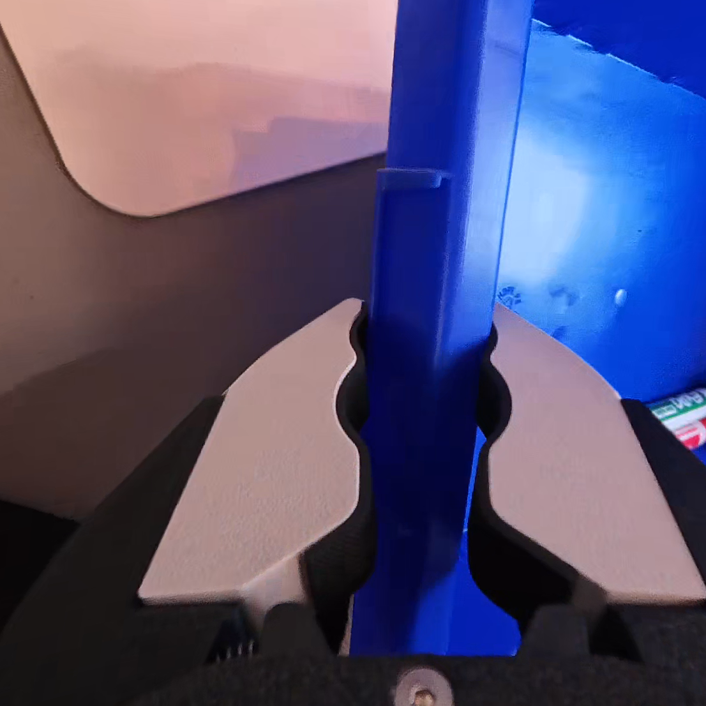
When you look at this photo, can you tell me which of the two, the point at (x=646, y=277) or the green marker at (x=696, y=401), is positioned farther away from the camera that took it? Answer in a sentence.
The farther one is the green marker at (x=696, y=401).
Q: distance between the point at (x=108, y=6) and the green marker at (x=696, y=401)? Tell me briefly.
30.3 centimeters or so.
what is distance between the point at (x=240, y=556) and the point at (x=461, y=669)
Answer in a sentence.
They're about 3.2 centimeters apart.
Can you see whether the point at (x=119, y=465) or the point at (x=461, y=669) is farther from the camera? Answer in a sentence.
The point at (x=119, y=465) is farther.
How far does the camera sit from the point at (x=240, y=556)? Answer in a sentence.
I'd say 7.0 centimeters.
